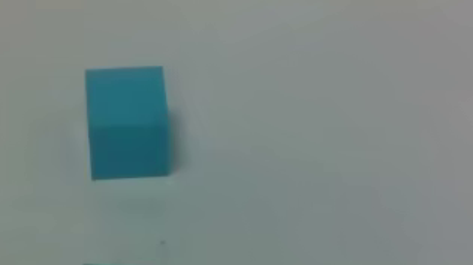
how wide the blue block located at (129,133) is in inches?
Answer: roughly 1.5 inches
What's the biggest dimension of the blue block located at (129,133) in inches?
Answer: Somewhere around 2.1 inches.
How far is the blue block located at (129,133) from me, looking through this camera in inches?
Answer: Roughly 17.2 inches.
